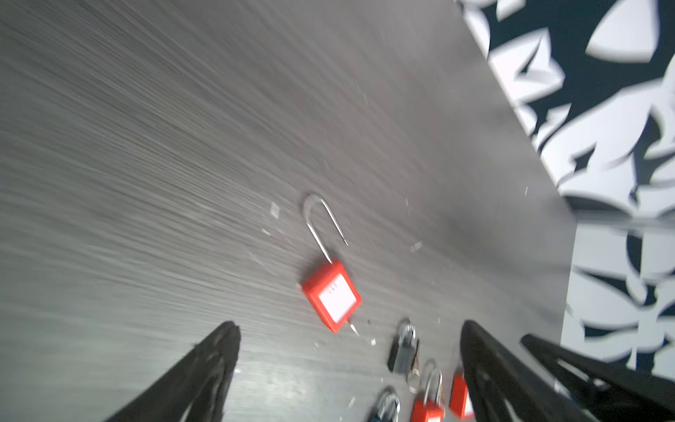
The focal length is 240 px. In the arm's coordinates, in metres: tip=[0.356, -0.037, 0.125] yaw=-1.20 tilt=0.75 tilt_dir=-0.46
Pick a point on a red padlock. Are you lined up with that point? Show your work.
Red padlock: at (329, 289)
Going straight down, the gripper lands at: (260, 269)
Gap right in the image: about 0.055 m
Gap up in the image: about -0.019 m
Image right, in the arm's axes = (cos(yaw), sin(yaw)) = (cos(-1.20), sin(-1.20)) = (0.362, -0.932)
Image up, in the arm's axes = (-sin(yaw), cos(yaw)) = (0.932, 0.362)
Move = gap right * image right + gap up * image up = 0.055 * (0.362, -0.932) + (-0.019) * (0.932, 0.362) = (0.002, -0.058) m
Target = tip + move = (0.356, -0.037) + (0.002, -0.058) = (0.358, -0.095) m
Length of the move = sqrt(0.002^2 + (-0.058)^2) = 0.058 m
Lined up (within 0.02 m)? 0.058 >= 0.02, so no
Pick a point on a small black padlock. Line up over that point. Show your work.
Small black padlock: at (406, 341)
Going straight down, the gripper lands at: (260, 269)
Gap right in the image: about 0.176 m
Gap up in the image: about -0.108 m
Image right, in the arm's axes = (cos(yaw), sin(yaw)) = (cos(-1.20), sin(-1.20)) = (0.362, -0.932)
Image up, in the arm's axes = (-sin(yaw), cos(yaw)) = (0.932, 0.362)
Move = gap right * image right + gap up * image up = 0.176 * (0.362, -0.932) + (-0.108) * (0.932, 0.362) = (-0.037, -0.203) m
Target = tip + move = (0.356, -0.037) + (-0.037, -0.203) = (0.319, -0.240) m
Length of the move = sqrt((-0.037)^2 + (-0.203)^2) = 0.206 m
Lined up before moving (within 0.02 m)? 0.206 >= 0.02, so no
